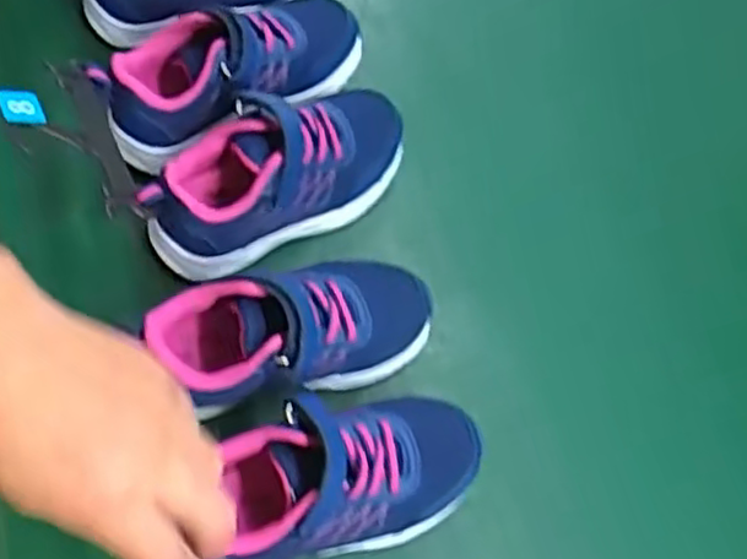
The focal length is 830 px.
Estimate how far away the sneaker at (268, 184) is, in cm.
49.5
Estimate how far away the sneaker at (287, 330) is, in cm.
45.5
